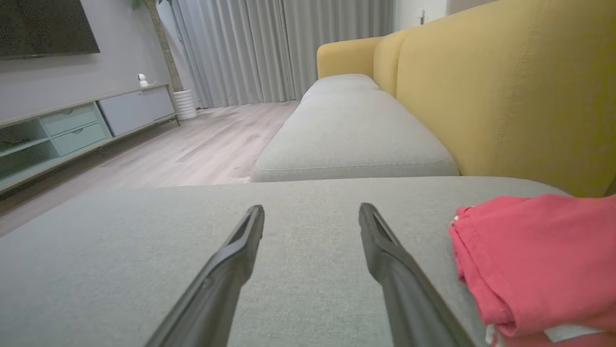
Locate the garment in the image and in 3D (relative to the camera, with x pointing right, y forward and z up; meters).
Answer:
(533, 260), at (0.189, 0.191, -0.057)

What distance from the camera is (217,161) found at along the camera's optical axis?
1.68 m

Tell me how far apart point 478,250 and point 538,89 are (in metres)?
0.42

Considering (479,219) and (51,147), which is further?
(51,147)

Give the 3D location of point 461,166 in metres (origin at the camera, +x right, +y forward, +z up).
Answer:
(0.397, 0.609, 0.069)

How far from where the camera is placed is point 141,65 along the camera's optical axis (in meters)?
2.70

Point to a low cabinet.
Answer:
(72, 129)

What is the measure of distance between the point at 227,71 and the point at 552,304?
416.1 cm

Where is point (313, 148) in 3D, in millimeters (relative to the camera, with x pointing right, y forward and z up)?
(13, 666, 124)

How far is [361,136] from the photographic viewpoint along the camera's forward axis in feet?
2.23

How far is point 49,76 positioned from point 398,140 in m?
2.75

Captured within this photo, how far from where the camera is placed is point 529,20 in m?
0.41

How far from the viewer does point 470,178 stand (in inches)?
17.05

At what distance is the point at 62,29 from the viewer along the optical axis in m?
1.83

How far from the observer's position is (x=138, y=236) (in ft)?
1.15

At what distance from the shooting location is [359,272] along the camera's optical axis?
0.823 feet

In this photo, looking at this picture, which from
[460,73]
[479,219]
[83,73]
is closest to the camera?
[479,219]

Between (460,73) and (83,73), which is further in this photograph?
(83,73)

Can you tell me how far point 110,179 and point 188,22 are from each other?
2895 mm
